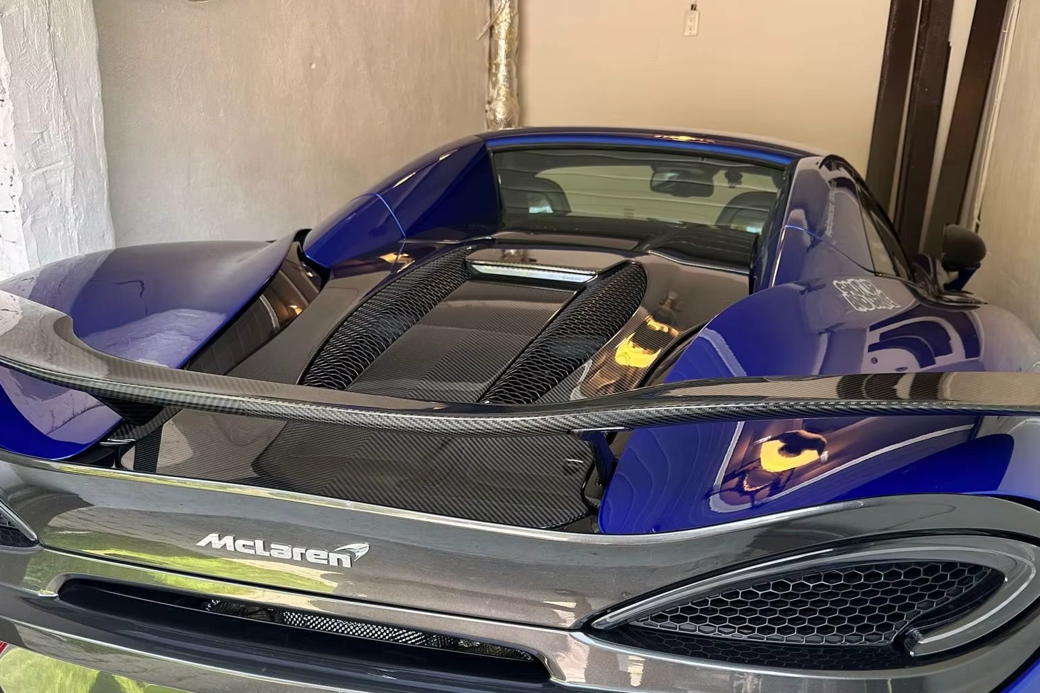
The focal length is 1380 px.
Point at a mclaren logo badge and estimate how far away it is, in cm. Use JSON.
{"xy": [287, 550], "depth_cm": 170.0}
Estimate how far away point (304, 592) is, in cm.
169.5
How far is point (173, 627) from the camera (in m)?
1.762
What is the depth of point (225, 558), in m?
1.720
